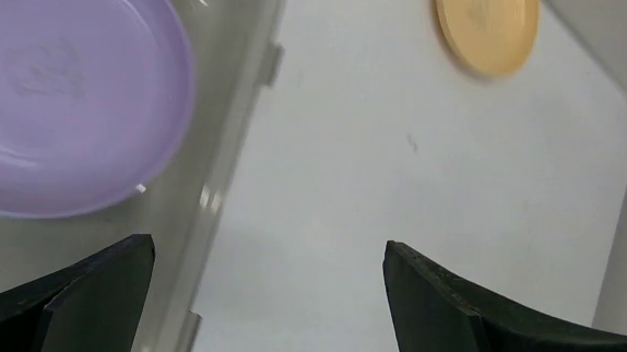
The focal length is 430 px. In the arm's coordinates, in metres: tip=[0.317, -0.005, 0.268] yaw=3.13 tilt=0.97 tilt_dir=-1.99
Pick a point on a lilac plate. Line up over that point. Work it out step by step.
Lilac plate: pixel (62, 60)
Going straight down, the gripper lands at: (129, 211)
Offset right in the image ≈ -0.055 m
Offset up in the image ≈ 0.106 m
Image right, in the arm's axes = (cos(yaw), sin(yaw)) = (cos(3.13), sin(3.13)) = (-1.000, 0.012)
Image up, in the arm's axes = (-sin(yaw), cos(yaw)) = (-0.012, -1.000)
Move = offset right × image right + offset up × image up = -0.055 × (-1.000, 0.012) + 0.106 × (-0.012, -1.000) = (0.054, -0.107) m
Target = tip + move = (0.317, -0.005) + (0.054, -0.107) = (0.371, -0.112) m
Length of the move = √(0.054² + (-0.107)²) = 0.120 m
Already lined up (within 0.02 m)? 0.120 ≥ 0.02, so no
